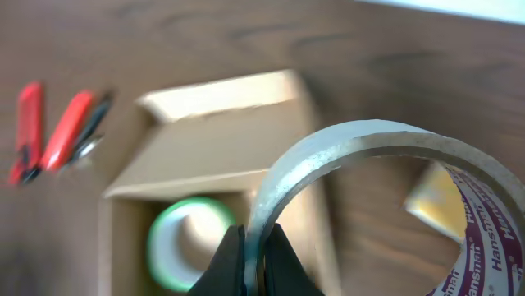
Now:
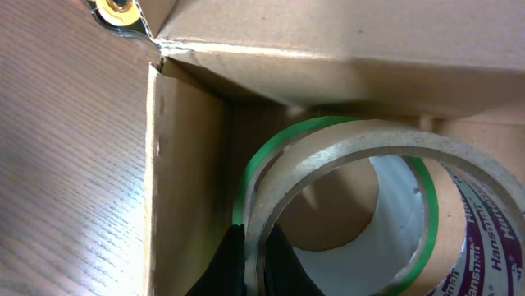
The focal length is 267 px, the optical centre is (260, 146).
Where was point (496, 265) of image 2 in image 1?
on the gripper
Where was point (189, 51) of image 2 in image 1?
[121, 189]
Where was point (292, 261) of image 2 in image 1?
on the gripper
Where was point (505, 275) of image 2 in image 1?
on the gripper
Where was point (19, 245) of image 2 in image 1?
out of view
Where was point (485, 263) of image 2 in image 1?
on the gripper
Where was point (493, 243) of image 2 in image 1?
on the gripper
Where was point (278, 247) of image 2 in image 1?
on the gripper
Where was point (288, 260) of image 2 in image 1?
on the gripper
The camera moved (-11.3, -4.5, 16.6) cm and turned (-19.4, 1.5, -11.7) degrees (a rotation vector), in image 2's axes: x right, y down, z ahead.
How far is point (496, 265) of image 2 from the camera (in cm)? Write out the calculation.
Match in image 1: it moves with the camera, so can't triangulate
Depth ≈ 8.8 cm
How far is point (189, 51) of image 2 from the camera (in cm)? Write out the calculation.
Match in image 1: (121, 189)
Lens distortion: small
Corrected for the turn = (121, 189) rotated by (19.4, -1.5, 11.7) degrees = (112, 67)
Disparity in x = 112 - 189 = -77 px
Pixels from centre = 112 - 260 = -148 px
Depth = (focal length × move right - pixels from centre × move ahead) / disparity = (267 × (-11.3) - (-148) × 16.6) / (-77) = (-3017.1 - (-2456.8)) / (-77) = -560.3 / (-77) = 7.3 cm
